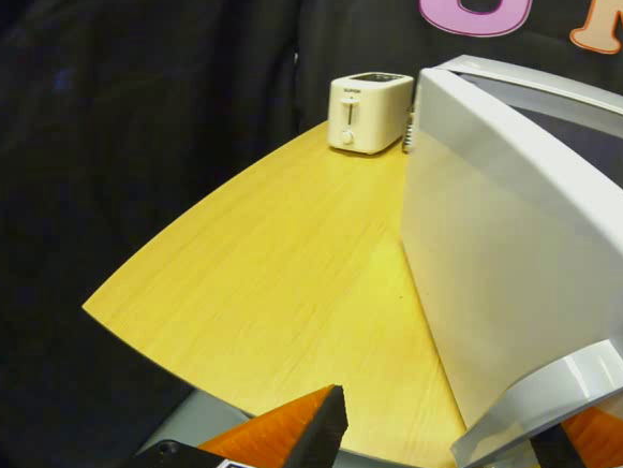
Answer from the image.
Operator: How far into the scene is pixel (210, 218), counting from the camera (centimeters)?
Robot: 50.0
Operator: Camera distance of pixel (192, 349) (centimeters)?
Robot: 31.8
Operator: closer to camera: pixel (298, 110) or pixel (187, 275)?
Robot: pixel (187, 275)
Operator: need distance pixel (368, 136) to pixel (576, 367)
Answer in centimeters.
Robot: 59.7
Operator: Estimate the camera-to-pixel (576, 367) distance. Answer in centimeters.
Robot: 7.7
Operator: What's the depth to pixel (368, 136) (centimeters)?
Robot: 61.5
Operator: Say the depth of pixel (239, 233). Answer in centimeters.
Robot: 46.8
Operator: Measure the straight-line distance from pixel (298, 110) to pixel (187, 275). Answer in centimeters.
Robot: 69.7
